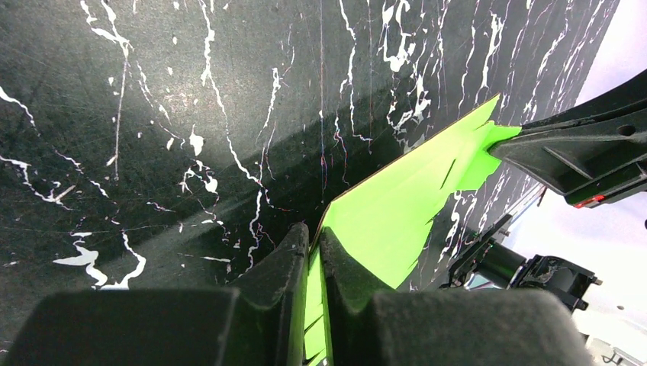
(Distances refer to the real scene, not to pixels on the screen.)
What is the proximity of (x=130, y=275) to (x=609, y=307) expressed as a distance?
1.809 feet

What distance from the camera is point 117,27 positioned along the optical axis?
10.3 cm

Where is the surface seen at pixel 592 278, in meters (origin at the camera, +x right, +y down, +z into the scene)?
(0.381, 0.128, 0.451)

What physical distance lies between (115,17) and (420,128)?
210 millimetres

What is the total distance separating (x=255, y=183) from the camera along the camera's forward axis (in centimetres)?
16.8

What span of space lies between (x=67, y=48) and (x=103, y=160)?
37 mm

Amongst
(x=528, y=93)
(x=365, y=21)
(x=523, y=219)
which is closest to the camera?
(x=365, y=21)

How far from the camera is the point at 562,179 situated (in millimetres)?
261

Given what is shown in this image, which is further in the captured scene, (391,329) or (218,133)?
(218,133)

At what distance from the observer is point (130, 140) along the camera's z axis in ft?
0.39

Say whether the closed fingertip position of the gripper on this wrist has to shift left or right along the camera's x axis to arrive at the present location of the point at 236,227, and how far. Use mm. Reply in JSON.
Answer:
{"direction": "left", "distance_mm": 40}

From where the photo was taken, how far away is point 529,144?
23.8 centimetres

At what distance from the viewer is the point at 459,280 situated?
52.2 cm

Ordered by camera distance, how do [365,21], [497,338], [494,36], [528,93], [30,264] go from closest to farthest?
[497,338]
[30,264]
[365,21]
[494,36]
[528,93]

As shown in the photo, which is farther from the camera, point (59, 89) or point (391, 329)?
point (59, 89)

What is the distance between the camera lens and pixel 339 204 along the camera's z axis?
153 mm

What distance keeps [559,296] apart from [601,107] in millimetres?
326

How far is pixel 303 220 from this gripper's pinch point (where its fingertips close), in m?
0.06

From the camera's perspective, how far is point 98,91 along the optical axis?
0.11 metres

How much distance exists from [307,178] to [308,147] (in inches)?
0.77

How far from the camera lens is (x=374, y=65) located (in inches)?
7.48

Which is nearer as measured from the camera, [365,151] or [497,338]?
[497,338]

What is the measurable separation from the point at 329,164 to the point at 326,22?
7.9cm

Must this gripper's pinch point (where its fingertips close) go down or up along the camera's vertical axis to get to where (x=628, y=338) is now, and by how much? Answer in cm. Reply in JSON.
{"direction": "down", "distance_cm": 17.1}

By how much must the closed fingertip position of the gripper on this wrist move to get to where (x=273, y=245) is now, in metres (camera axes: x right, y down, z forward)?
(-0.024, 0.018, 0.049)

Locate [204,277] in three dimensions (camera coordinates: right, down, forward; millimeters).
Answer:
(-59, 48, 172)

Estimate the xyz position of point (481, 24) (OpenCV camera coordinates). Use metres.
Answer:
(0.125, -0.123, 0.250)
